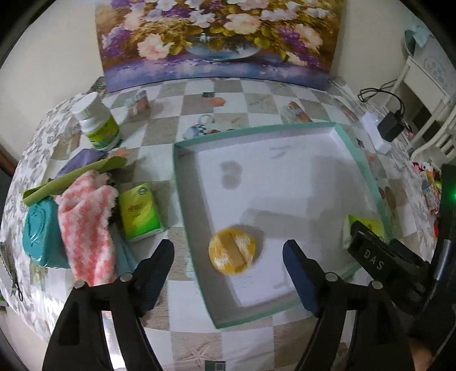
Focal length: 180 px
- Going left to right through the image, is the white bottle at <96, 125> the first of the round gold packet at <232, 250> and the white bottle at <96, 125> you would count?
- Yes.
- If this picture were rotated 90 degrees counterclockwise, which of the round gold packet at <232, 250> or the white bottle at <96, 125> would be further left?
- The white bottle.
- If you read the photo like a line of English text, does the pink-and-white fluffy cloth at <85, 216> come after or before the middle?
- Before.
- Sorting the image centre and the pink-and-white fluffy cloth at <85, 216> by x descending, which comes first, the object or the centre?
- The centre.
- If the box drawn around the white bottle at <96, 125> is expanded until it covers the round gold packet at <232, 250> too, which vertical edge of the box stays where it was, the right or left one?
- Left.
- Pulling a blind down over this picture from the top, which disappears first: the white bottle at <96, 125> or the round gold packet at <232, 250>?
- The white bottle.
